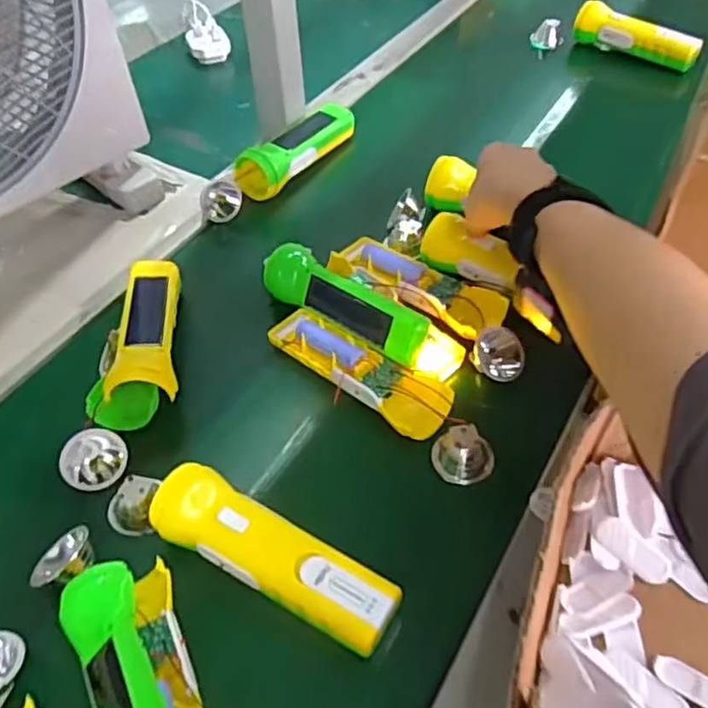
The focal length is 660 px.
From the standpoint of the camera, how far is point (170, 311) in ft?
1.823

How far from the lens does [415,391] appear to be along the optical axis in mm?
495

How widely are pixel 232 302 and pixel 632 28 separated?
0.681m

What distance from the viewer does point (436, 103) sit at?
86.5 cm

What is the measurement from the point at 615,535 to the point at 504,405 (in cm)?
15.3

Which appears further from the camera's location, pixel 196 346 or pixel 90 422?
pixel 196 346

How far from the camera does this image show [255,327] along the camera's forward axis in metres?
0.585

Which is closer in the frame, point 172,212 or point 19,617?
point 19,617

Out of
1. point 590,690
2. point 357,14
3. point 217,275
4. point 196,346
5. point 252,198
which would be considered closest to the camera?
point 590,690

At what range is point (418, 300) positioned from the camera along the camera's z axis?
55.7cm

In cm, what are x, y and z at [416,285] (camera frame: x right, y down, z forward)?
(5.4, -5.9, 56.8)

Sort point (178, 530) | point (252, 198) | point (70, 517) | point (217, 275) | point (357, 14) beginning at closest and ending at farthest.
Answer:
1. point (178, 530)
2. point (70, 517)
3. point (217, 275)
4. point (252, 198)
5. point (357, 14)

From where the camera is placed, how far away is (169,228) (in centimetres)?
67.2

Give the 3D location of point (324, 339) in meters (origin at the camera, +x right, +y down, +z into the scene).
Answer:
(-0.023, -0.011, 0.525)

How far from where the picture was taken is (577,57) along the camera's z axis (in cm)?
96.1

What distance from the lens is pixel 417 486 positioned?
1.710 feet

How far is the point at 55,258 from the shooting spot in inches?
25.81

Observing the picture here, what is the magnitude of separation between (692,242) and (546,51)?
0.555 m

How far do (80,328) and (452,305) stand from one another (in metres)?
0.328

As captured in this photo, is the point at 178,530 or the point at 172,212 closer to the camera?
the point at 178,530

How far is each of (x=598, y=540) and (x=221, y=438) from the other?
27.4cm

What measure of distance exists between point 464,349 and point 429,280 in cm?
7.6

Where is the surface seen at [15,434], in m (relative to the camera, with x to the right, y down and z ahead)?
(-0.259, 0.062, 0.509)
